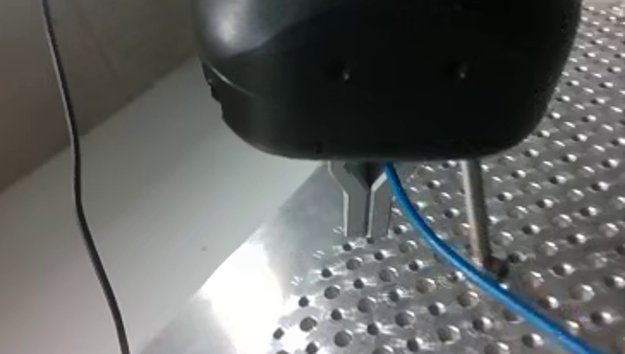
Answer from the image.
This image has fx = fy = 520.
What's the distance from my viewpoint to the spot at pixel (423, 241)? 0.26 m.
What's the camera depth reading for the spot at pixel (122, 157)? 2.14 m.
For this image, determine the depth of the spot at pixel (30, 62). 2.33 m.
